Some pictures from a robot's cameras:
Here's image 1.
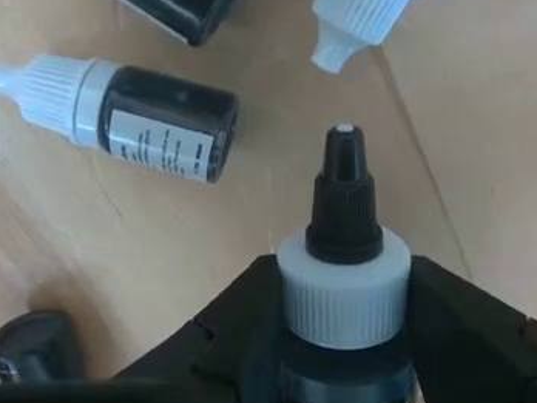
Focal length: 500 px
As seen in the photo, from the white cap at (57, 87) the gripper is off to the right.
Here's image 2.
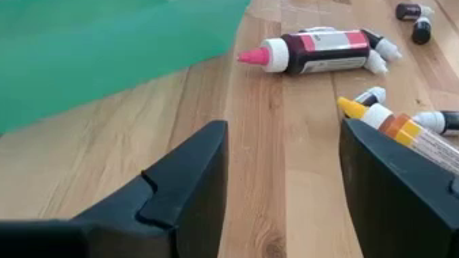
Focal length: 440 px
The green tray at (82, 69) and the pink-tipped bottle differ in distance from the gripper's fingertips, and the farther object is the pink-tipped bottle.
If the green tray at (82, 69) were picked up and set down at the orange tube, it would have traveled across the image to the right.
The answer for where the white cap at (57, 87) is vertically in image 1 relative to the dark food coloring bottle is up.
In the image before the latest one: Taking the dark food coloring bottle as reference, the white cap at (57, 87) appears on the left side in the photo.
